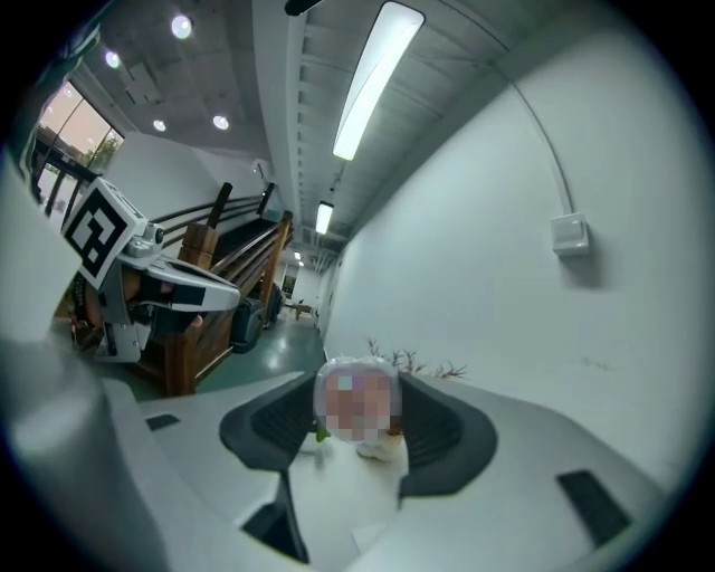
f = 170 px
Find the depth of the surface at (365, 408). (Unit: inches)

4.0 inches

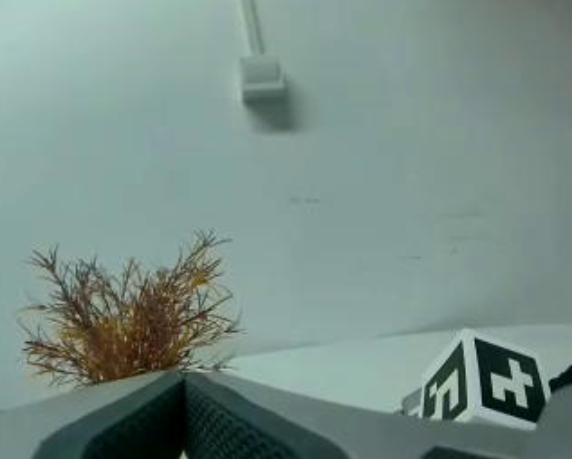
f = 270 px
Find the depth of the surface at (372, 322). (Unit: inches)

24.8 inches

